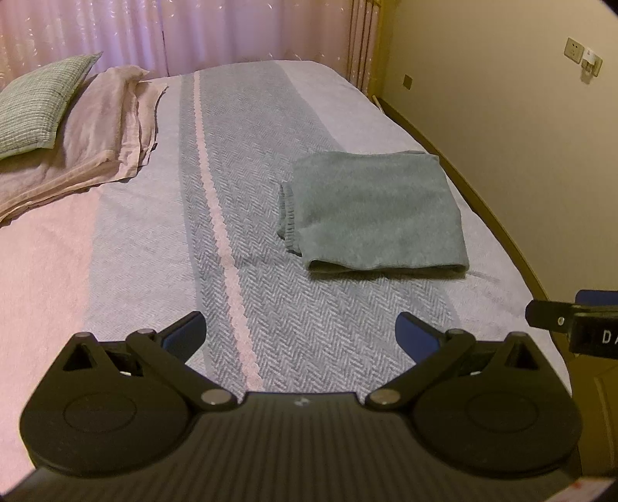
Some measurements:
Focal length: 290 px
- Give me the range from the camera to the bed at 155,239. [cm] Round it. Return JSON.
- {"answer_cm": 48}
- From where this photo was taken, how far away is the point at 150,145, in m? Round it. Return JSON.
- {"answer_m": 0.66}
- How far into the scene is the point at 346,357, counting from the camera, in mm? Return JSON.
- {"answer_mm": 359}
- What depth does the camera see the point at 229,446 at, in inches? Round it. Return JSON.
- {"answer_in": 2}
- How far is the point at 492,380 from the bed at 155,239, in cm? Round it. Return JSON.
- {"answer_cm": 54}
